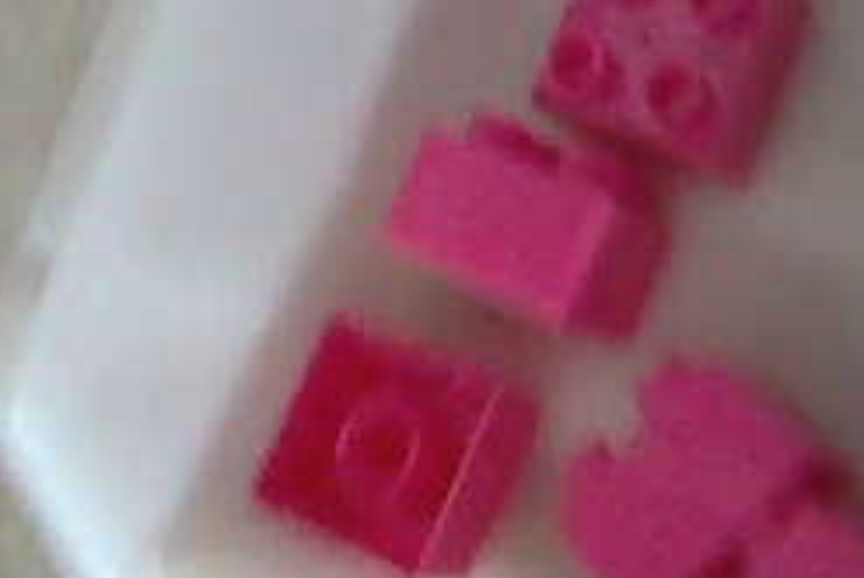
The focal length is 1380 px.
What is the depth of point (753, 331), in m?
0.21
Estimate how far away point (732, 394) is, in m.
0.18
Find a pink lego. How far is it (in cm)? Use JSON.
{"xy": [400, 450], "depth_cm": 20.4}
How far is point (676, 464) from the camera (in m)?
0.18
